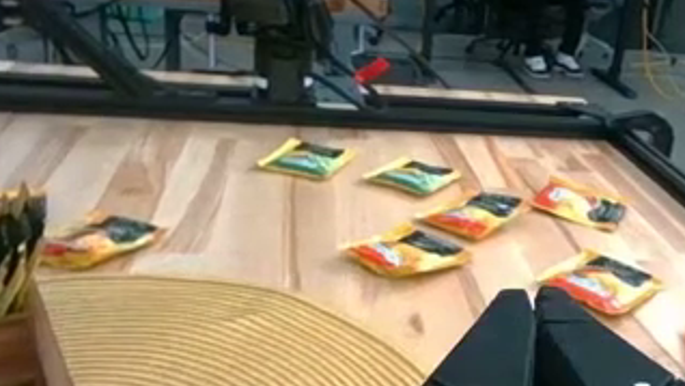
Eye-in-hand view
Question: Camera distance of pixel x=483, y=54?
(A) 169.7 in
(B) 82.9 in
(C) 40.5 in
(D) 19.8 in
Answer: A

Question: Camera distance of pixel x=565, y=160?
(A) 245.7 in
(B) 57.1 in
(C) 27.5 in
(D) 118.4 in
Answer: C

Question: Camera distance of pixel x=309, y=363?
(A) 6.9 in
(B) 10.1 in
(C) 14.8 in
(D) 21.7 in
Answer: C

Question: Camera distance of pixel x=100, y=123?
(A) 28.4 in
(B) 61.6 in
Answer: A

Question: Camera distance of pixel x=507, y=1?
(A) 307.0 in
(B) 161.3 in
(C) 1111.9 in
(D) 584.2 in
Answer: B

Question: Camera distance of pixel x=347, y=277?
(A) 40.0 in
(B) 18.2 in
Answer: B

